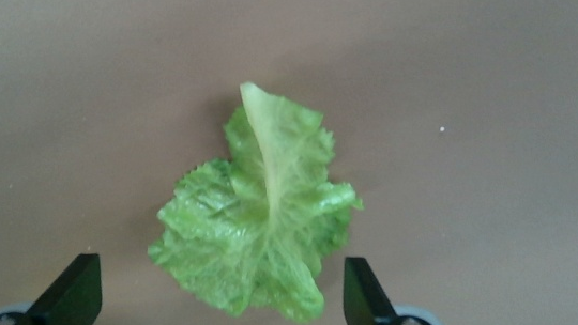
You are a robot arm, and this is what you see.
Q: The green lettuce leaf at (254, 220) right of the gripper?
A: Yes
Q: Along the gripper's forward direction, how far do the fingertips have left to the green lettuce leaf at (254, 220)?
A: 63 millimeters
